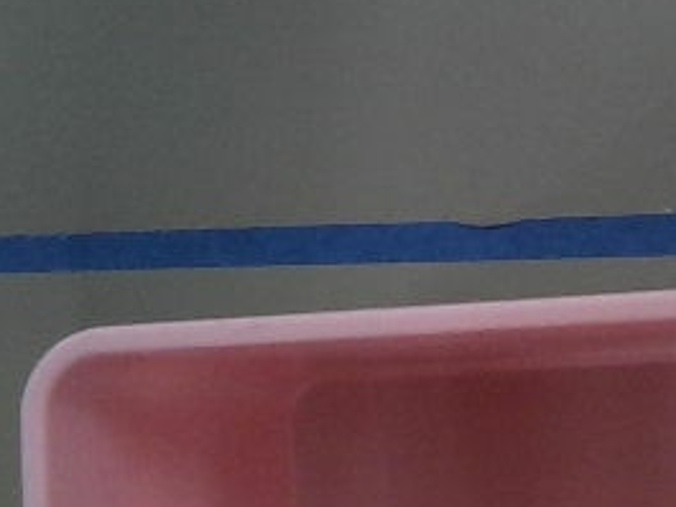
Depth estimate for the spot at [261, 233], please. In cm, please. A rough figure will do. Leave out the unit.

30

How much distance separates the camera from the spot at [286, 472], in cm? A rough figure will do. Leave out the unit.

29

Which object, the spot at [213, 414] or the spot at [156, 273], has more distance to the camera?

spot at [156, 273]

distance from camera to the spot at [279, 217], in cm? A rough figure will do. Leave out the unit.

30

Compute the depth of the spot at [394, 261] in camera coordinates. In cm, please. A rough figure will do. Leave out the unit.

29

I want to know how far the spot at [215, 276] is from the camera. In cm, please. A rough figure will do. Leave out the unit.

31

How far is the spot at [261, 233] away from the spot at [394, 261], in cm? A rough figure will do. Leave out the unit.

4

